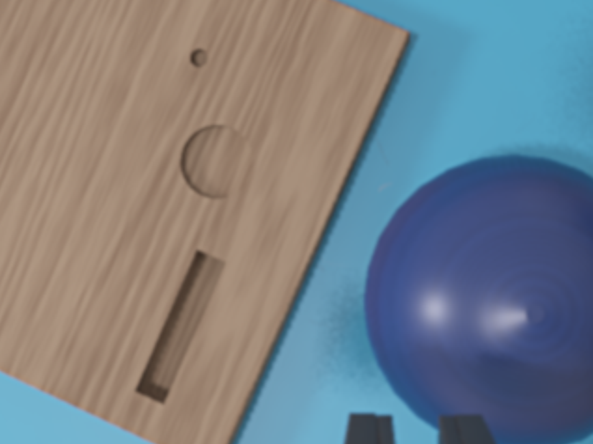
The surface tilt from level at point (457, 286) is 24°.
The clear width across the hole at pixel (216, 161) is 2.0 cm.
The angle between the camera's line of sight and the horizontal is 82°.
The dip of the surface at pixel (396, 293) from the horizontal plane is 51°.
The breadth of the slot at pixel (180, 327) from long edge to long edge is 0.9 cm.
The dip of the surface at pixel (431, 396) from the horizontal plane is 52°.
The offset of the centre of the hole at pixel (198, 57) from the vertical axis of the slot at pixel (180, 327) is 7.1 cm.
